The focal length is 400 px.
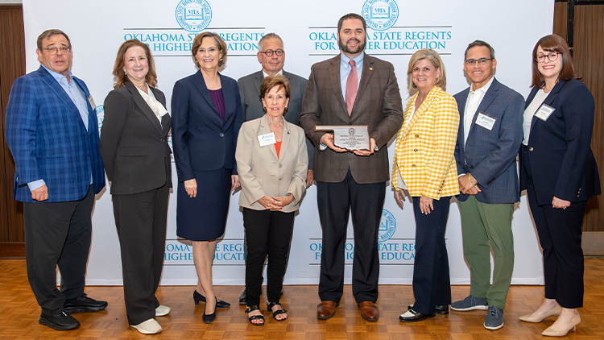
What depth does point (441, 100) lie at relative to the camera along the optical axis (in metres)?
2.76

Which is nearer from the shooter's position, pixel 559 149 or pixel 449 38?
pixel 559 149

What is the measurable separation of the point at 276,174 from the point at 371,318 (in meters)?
1.28

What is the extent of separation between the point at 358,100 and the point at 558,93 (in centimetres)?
133

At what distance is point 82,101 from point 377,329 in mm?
2818

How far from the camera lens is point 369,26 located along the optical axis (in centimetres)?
387

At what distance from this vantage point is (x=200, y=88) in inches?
117

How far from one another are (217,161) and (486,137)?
1961 mm

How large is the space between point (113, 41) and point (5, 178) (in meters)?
2.35

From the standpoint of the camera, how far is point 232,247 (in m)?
4.04

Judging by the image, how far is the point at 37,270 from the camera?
294 centimetres

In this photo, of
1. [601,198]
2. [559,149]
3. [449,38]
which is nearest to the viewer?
[559,149]

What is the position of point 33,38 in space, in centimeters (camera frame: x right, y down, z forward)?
(-255, -125, 383)

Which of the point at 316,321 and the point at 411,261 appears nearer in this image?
the point at 316,321

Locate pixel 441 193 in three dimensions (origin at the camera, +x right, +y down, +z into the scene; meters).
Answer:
(0.98, 0.17, 2.83)

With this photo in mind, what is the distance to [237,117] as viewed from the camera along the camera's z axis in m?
3.23

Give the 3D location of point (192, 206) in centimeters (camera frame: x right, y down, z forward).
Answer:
(-82, 27, 300)

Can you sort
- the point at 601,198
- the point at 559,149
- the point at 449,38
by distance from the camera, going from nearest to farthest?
1. the point at 559,149
2. the point at 449,38
3. the point at 601,198

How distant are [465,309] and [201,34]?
9.67 ft

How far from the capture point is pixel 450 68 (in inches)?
153

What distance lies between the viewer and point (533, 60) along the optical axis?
290cm

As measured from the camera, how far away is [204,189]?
9.88ft

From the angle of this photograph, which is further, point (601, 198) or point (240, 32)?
point (601, 198)
